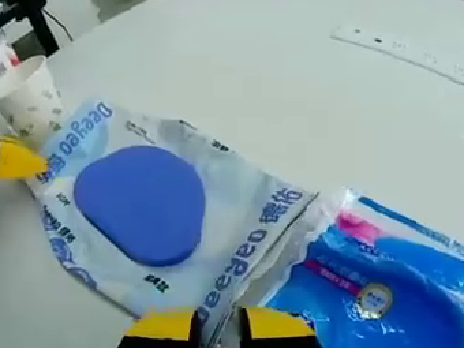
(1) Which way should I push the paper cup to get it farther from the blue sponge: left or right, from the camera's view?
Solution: left
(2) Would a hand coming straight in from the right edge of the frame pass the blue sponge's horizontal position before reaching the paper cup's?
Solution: yes
